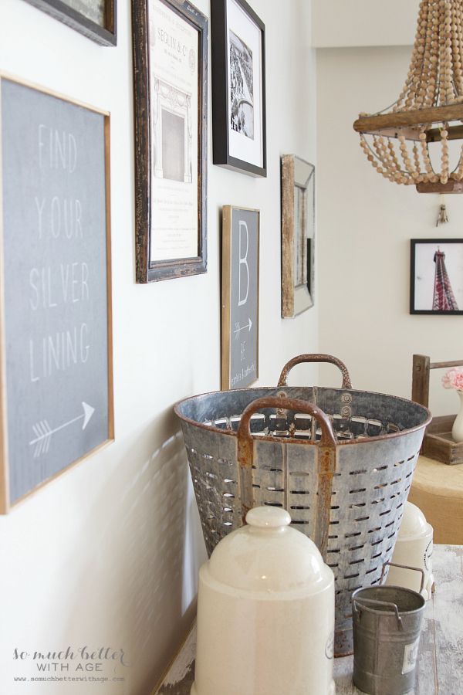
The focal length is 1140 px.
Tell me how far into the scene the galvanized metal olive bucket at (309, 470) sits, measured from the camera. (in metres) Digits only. 1.78
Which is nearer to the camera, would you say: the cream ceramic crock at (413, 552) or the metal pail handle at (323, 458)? metal pail handle
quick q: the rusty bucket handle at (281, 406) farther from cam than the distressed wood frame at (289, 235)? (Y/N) N
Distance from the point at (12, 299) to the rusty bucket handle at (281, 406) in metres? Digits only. 0.48
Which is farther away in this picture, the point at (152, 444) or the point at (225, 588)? point at (152, 444)
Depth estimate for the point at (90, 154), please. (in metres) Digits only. 1.62
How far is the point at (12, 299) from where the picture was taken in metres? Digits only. 1.44
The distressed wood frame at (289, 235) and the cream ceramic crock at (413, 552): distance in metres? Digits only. 1.25
